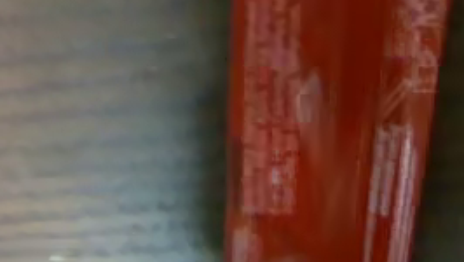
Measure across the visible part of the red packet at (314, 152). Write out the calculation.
True size ≈ 2.7 cm
Edge pixels: (229, 150), (426, 156)
Size in the image = sqrt((426 - 229)^2 + (156 - 150)^2) = 197 px
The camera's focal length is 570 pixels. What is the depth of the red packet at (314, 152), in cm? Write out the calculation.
Distance = focal length * true size / size in the image = 570 * 2.7 / 197 = 7.8 cm
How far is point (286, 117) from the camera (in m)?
0.076
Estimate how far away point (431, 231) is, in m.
0.090
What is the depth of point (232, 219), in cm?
8.1
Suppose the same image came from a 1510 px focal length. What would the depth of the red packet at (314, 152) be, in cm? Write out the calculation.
Distance = focal length * true size / size in the image = 1510 * 2.7 / 197 = 20.7 cm
